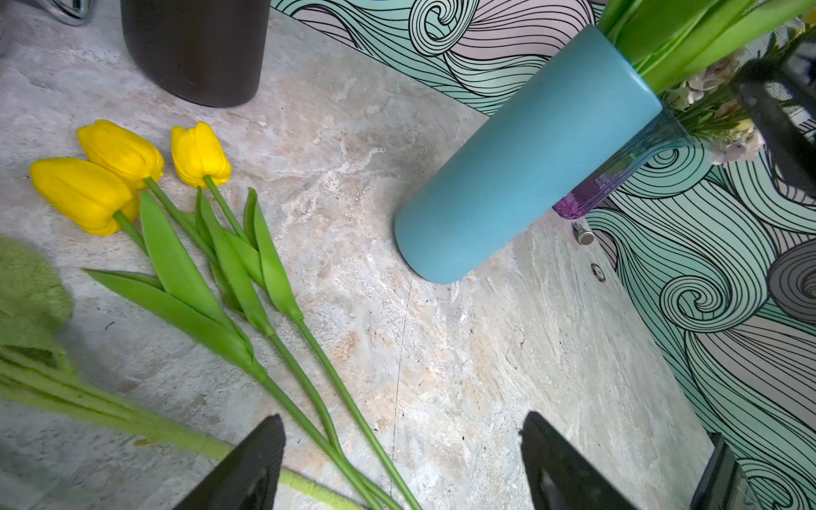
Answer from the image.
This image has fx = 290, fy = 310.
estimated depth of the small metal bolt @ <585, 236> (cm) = 60.7
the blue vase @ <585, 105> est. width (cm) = 8.2
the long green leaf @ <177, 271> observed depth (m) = 0.173
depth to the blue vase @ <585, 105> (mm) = 178
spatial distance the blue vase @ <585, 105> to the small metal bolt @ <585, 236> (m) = 0.511
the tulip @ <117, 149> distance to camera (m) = 0.179
